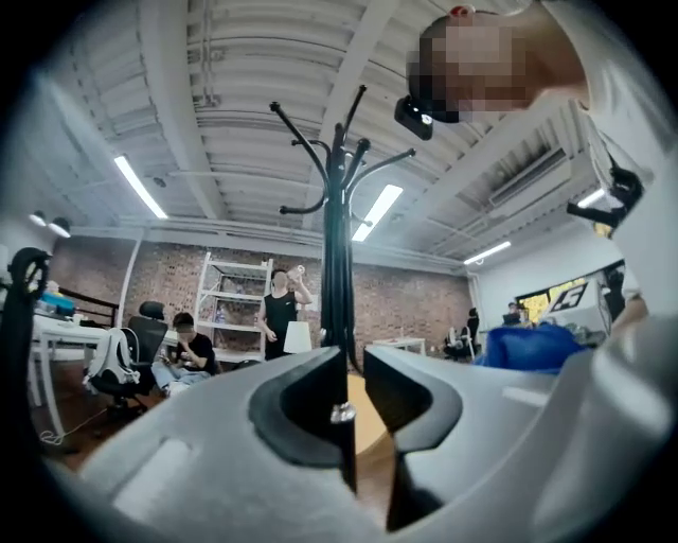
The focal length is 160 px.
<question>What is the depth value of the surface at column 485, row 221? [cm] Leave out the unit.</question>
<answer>205.9</answer>
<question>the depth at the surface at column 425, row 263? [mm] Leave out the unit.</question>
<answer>3724</answer>
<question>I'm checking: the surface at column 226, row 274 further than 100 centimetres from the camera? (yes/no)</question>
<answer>Yes.</answer>
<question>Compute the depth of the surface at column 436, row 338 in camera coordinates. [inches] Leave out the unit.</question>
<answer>125.2</answer>
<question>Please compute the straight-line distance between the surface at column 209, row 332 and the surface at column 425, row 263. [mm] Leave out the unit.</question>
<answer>4608</answer>
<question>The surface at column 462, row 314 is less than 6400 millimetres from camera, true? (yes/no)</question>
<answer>Yes.</answer>
